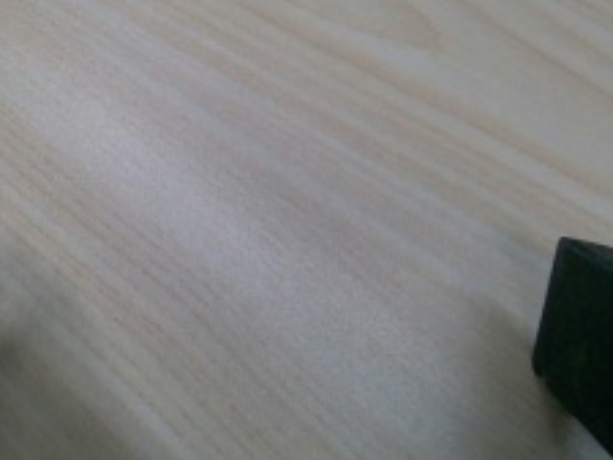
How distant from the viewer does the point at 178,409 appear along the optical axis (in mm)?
94

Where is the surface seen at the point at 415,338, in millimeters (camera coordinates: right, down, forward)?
(18, 19, 106)

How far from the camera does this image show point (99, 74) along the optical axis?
12.0 centimetres

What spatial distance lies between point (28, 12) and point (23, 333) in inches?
2.95

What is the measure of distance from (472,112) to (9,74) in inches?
3.85

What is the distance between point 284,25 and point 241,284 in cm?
6.3

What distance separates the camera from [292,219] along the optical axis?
11.2 centimetres

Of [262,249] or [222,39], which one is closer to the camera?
[262,249]

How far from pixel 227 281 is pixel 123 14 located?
0.223ft

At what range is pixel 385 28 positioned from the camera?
13.7 cm

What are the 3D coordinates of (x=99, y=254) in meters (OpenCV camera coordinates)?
(-0.037, 0.005, 0.103)

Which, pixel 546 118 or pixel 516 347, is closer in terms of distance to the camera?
pixel 516 347

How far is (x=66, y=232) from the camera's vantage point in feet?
0.34

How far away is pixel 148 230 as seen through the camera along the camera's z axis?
0.11m

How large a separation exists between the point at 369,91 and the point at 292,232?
38 mm

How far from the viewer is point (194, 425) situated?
0.09m

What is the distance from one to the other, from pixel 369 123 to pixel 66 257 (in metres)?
0.07

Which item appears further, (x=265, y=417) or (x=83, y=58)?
(x=83, y=58)

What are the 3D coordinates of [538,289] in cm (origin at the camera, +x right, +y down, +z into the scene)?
(4.0, 1.1, 11.5)

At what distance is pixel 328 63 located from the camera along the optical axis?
0.427 ft

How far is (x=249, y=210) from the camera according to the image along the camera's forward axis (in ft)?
0.37
